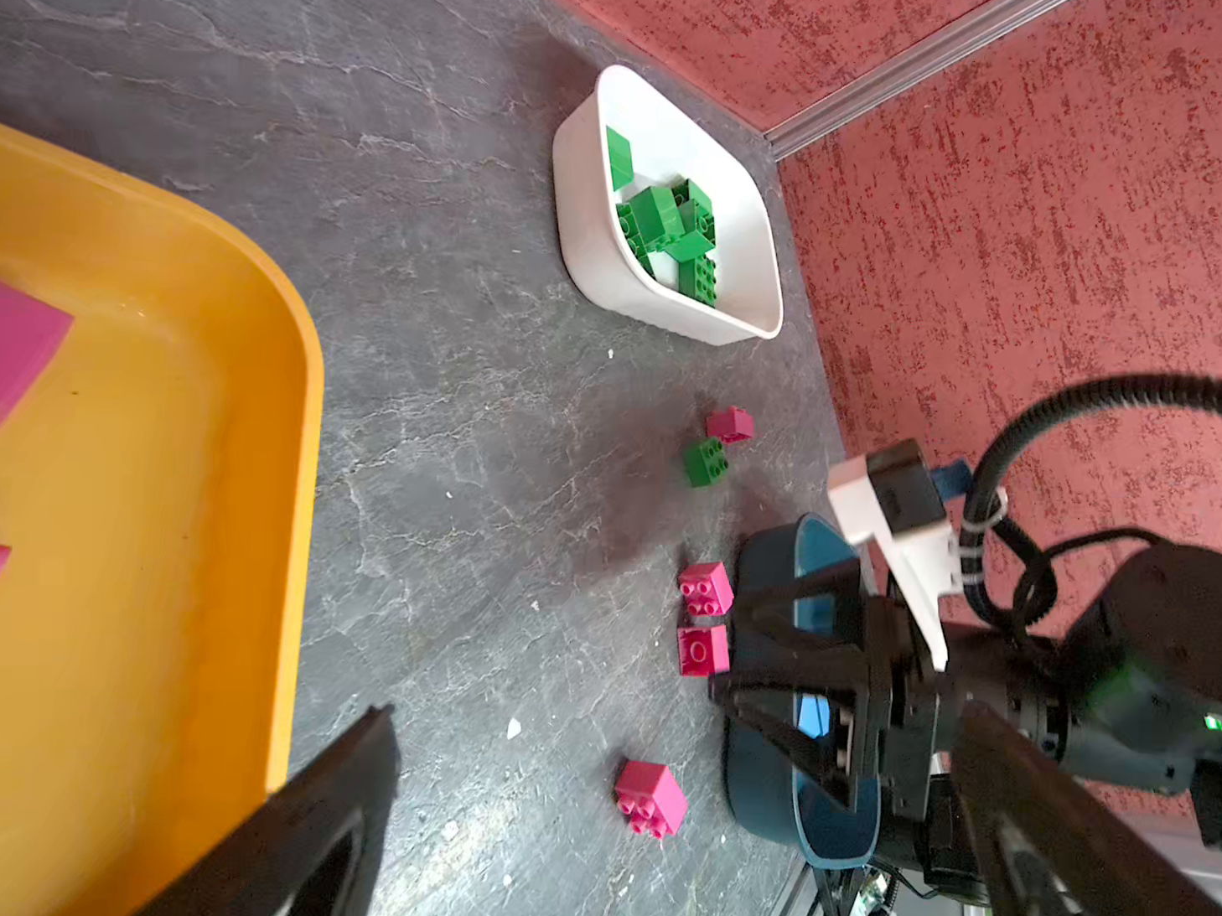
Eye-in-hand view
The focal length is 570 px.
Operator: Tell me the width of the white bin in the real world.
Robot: roughly 25.3 cm
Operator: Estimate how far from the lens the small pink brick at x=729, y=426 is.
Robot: roughly 50.4 cm
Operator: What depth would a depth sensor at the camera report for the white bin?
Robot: roughly 49.2 cm
